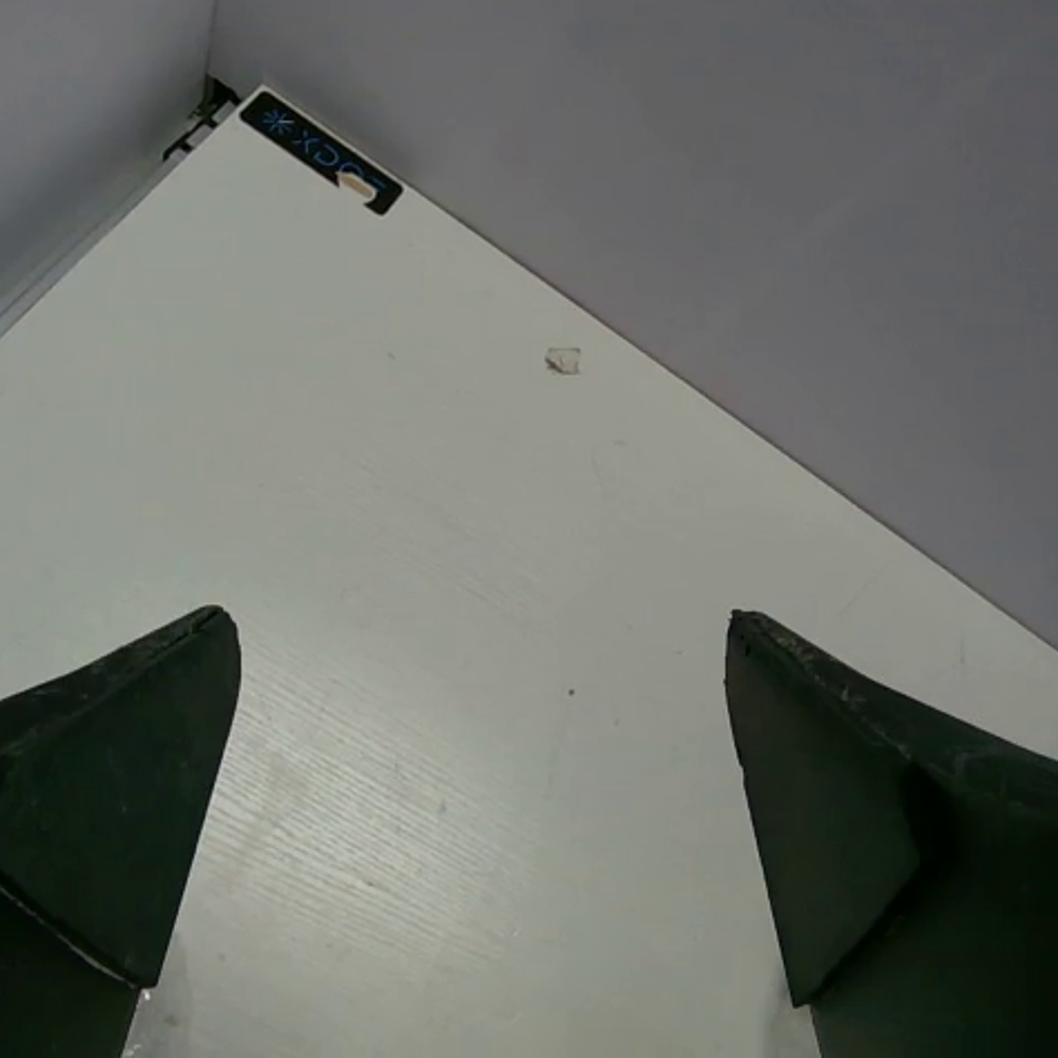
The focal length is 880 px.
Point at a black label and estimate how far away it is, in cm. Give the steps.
Pixel: (266, 114)
Endpoints: (251, 103), (394, 202)
Size in the image = √((394 − 251)² + (202 − 103)²) = 174 px
Real size ≈ 11.1 cm
Depth = focal length × real size ÷ size in the image = 880 × 11.1 ÷ 174 = 56.1 cm
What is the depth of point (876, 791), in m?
0.087
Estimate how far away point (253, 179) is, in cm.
54.9
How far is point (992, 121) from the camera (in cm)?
43.2
